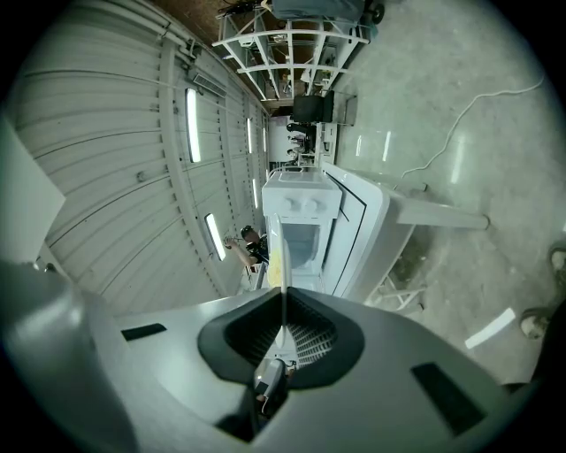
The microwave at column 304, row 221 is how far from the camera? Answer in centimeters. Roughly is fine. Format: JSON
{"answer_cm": 46}
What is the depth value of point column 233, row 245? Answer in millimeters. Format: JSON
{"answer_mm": 1323}
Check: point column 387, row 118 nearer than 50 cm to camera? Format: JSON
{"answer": false}
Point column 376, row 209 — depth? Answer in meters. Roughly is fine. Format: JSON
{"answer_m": 0.23}
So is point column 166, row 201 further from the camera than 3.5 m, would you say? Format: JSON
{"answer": false}
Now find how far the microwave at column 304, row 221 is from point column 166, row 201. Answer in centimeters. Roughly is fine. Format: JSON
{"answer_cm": 227}
